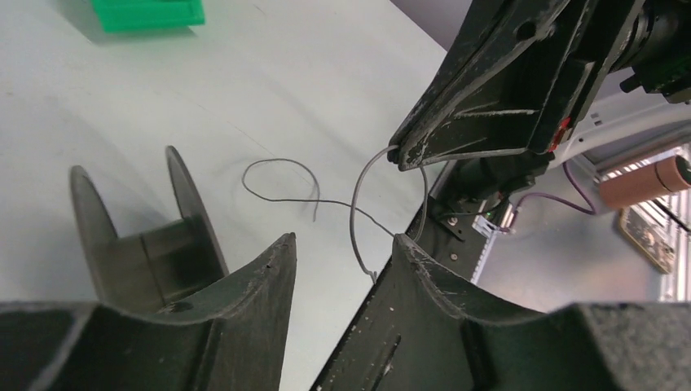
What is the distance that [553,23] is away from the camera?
0.526ft

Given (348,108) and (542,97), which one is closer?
(542,97)

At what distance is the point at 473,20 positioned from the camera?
173mm

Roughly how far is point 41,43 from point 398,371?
22.65 inches

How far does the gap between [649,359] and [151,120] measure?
48.7 cm

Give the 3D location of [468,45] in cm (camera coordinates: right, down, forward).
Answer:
(5.9, -7.4, 17.1)

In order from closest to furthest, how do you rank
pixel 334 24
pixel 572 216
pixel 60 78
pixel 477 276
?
1. pixel 60 78
2. pixel 477 276
3. pixel 334 24
4. pixel 572 216

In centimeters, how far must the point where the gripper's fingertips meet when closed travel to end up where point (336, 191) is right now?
33.8

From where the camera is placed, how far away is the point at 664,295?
0.686 m

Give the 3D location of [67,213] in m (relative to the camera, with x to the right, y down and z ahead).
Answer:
(-0.289, 0.018, 0.357)

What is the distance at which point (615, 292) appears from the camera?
0.633 meters

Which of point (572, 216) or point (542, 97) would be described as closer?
point (542, 97)

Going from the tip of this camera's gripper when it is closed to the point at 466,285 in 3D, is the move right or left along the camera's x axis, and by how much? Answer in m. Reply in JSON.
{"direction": "right", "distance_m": 0.031}

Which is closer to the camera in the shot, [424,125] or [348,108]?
[424,125]

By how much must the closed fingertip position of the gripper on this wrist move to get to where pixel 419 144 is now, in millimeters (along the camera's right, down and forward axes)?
(36, -44, 19)

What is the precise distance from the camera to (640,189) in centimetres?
69.3

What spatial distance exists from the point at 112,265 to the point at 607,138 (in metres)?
0.519

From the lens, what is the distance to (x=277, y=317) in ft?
0.352

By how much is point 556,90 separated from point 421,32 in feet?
1.899

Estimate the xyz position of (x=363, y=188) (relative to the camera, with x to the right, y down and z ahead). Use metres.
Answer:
(0.021, -0.011, 0.505)

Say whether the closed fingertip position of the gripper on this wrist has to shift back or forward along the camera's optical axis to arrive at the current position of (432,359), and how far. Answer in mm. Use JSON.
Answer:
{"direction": "back", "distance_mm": 70}

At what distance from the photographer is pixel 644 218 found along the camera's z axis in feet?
2.481

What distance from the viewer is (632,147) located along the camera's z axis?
28.13 inches

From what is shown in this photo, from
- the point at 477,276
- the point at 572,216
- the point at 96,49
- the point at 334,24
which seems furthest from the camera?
the point at 572,216

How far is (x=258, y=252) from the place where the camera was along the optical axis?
0.417m

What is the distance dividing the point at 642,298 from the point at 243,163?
0.761 metres

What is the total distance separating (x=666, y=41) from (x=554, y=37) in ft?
0.374
